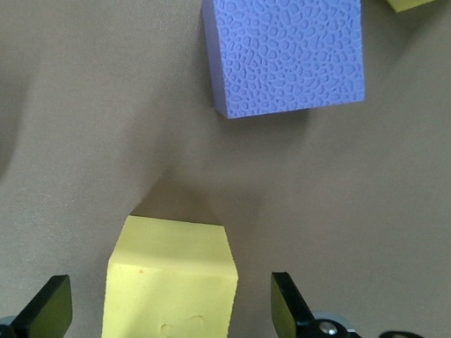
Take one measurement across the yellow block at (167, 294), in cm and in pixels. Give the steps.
True size ≈ 5.9 cm
Opposite edges: (106, 289), (233, 300)
Size in the image = √((233 - 106)² + (300 - 289)²) = 127 px
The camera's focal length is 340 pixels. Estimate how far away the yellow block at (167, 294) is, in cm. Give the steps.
Depth = focal length · true size / size in the image = 340 · 5.9 / 127 = 15.8 cm
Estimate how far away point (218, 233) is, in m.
0.205
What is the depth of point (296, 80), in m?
0.142
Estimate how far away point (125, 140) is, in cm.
20.5
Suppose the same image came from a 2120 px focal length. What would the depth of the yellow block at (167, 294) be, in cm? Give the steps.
Depth = focal length · true size / size in the image = 2120 · 5.9 / 127 = 98.5 cm
